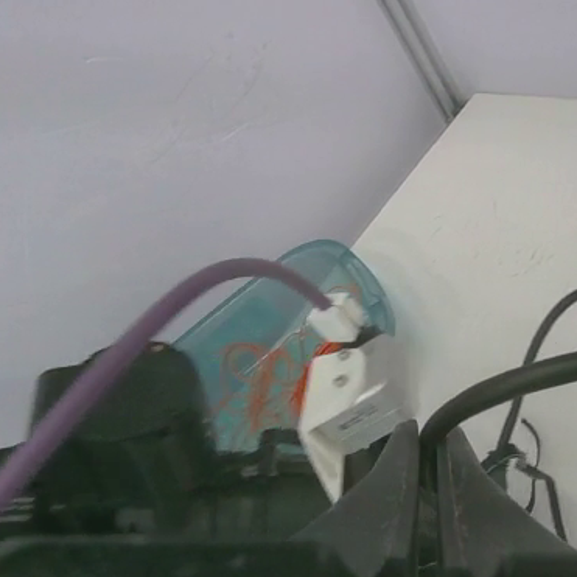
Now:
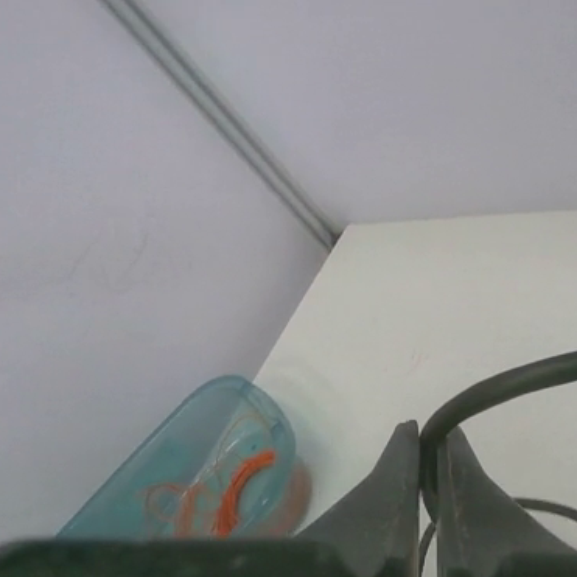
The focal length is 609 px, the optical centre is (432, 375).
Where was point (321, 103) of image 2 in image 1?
out of view
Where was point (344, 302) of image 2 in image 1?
[461, 181]
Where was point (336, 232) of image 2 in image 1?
[460, 101]
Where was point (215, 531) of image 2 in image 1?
[292, 402]
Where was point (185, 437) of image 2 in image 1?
[273, 299]
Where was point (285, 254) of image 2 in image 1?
[401, 117]
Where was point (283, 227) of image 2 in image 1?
[405, 86]
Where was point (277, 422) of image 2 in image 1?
[378, 300]
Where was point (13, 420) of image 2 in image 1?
[104, 249]
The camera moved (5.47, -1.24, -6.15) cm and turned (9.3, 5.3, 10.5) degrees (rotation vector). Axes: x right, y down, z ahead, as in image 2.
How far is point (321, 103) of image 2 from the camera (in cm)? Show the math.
Same point in image 1: out of view, so can't triangulate
Depth ≈ 74.8 cm
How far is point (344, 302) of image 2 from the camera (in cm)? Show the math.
Same point in image 1: (461, 181)
Lens distortion: small
Corrected for the turn = (461, 181) rotated by (-9.3, -5.3, -10.5) degrees = (379, 288)
Disparity in x = 379 - 344 = 35 px
Pixels from centre = 379 - 432 = -53 px
Depth = (focal length · move right - pixels from centre · move ahead) / disparity = (609 · 5.47 - (-53) · (-6.15)) / 35 = (3331.23 - 325.95) / 35 = 3005.28 / 35 = 85.9 cm
